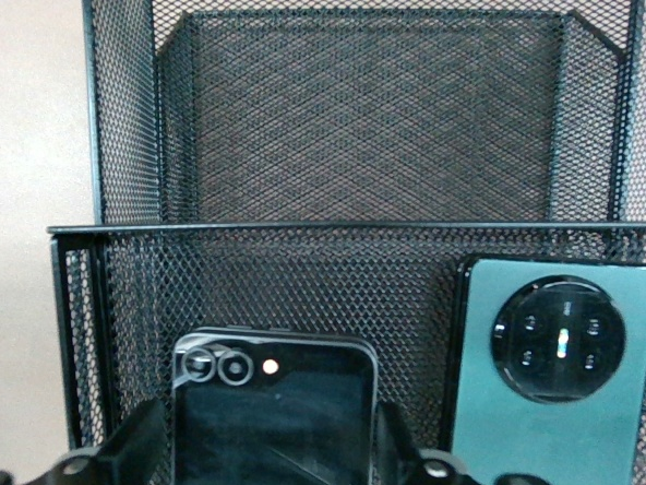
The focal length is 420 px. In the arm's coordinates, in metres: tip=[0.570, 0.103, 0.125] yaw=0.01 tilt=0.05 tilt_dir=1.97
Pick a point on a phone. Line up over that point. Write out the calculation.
Phone: at (273, 425)
Spot straight below the gripper: (271, 417)
Offset right in the picture ≈ 0.001 m
Offset up in the picture ≈ 0.001 m
Picture right, in the arm's axes = (cos(yaw), sin(yaw)) = (cos(0.01), sin(0.01)) = (1.000, 0.010)
Picture up, in the arm's axes = (-sin(yaw), cos(yaw)) = (-0.010, 1.000)
Move = offset right · picture right + offset up · picture up = 0.001 · (1.000, 0.010) + 0.001 · (-0.010, 1.000) = (0.001, 0.001) m
Target = tip + move = (0.570, 0.103) + (0.001, 0.001) = (0.571, 0.104) m
Length of the move = √(0.001² + 0.001²) = 0.001 m
Already lined up (within 0.02 m)? 0.001 < 0.02, so yes
